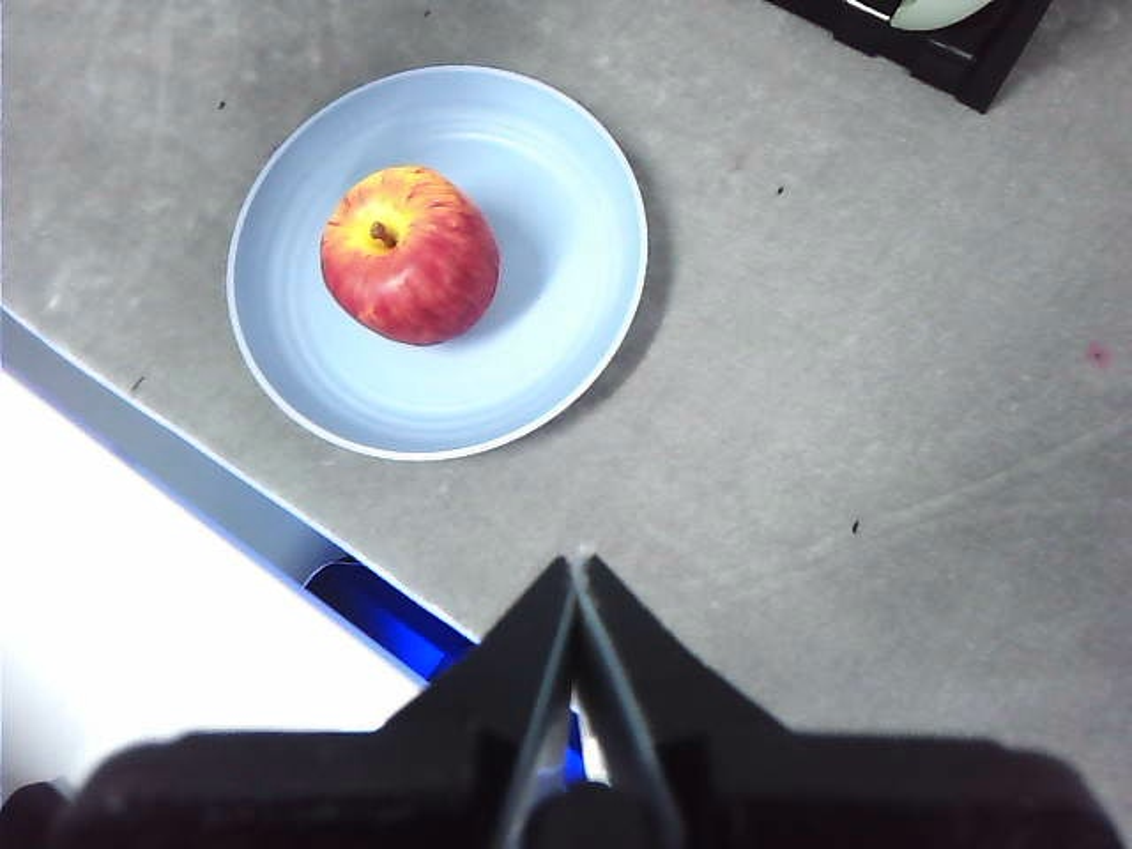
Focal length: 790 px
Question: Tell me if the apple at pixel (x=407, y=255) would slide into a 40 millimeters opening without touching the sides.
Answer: No.

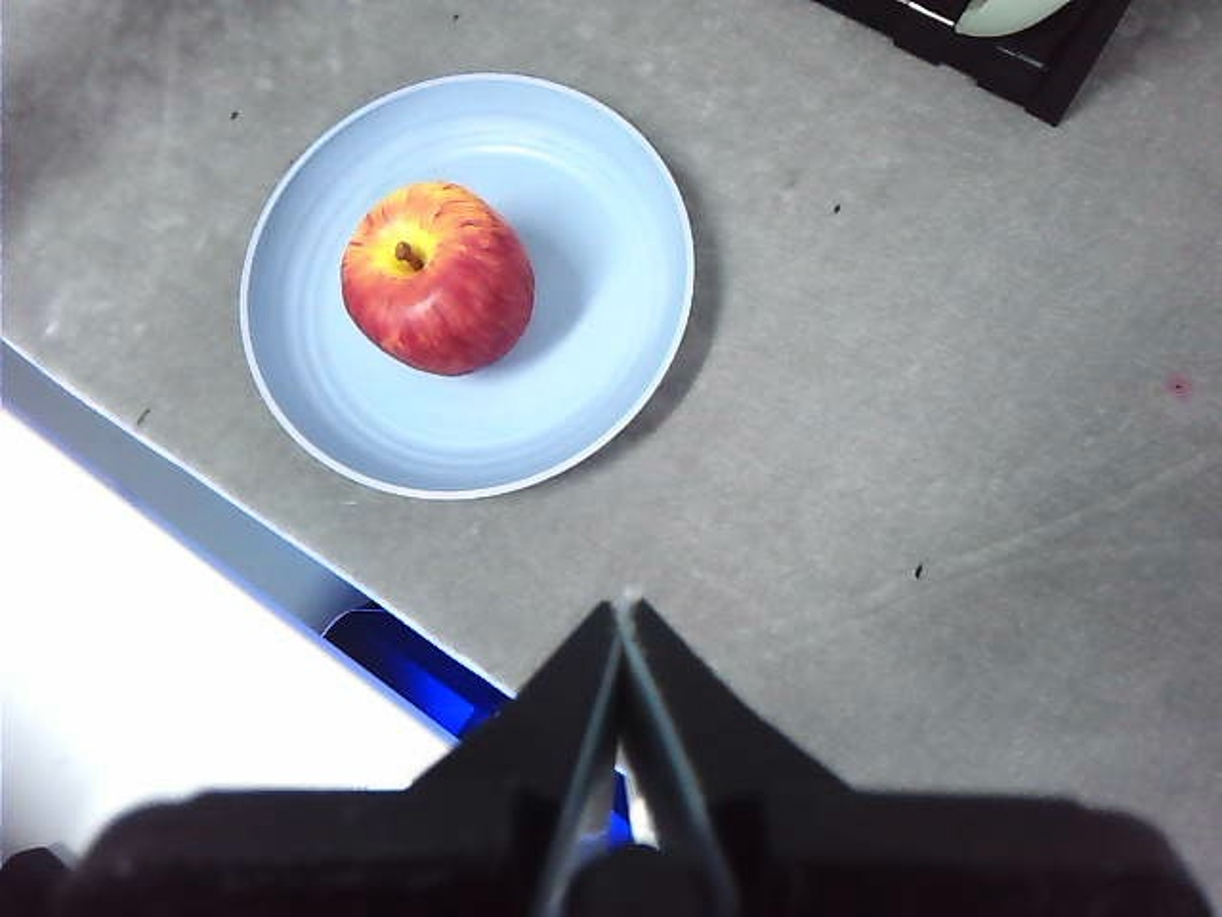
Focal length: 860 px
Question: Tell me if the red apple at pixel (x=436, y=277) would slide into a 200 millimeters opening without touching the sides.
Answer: Yes.

